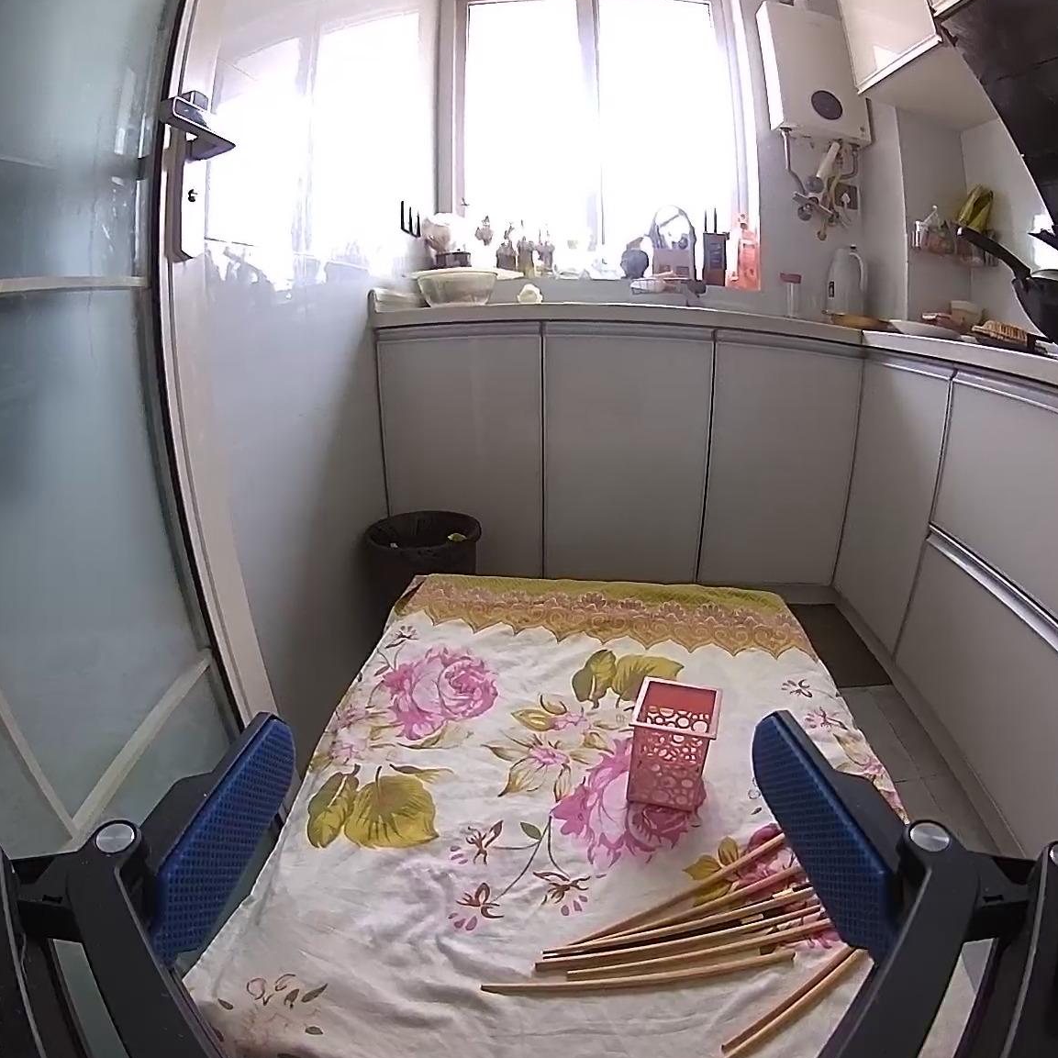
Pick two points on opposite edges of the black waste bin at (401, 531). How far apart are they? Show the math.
True size ≈ 28.1 cm
Edges: (369, 576), (477, 520)
Size in the image = √((477 - 369)² + (576 - 520)²) = 122 px
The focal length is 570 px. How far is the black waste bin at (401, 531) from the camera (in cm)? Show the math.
Distance = focal length · true size / size in the image = 570 · 28.1 / 122 = 131.3 cm
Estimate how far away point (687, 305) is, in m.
1.55
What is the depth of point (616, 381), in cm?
125.8
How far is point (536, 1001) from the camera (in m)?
0.31
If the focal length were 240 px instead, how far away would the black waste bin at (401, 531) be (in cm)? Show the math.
Distance = focal length · true size / size in the image = 240 · 28.1 / 122 = 55.3 cm
